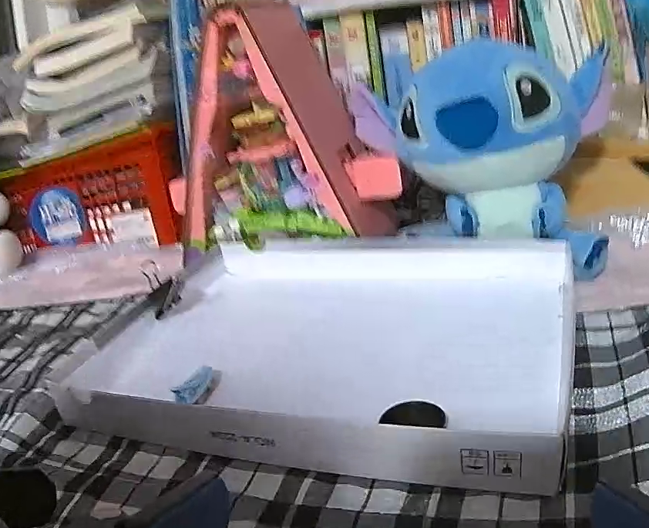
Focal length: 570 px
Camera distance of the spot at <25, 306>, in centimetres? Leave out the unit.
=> 55.9
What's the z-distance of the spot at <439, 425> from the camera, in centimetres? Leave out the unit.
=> 27.4
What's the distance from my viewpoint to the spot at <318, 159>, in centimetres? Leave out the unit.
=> 45.7
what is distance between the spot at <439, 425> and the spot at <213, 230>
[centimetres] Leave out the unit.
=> 31.4
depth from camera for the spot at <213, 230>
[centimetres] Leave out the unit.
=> 52.1
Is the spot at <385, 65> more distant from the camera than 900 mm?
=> no
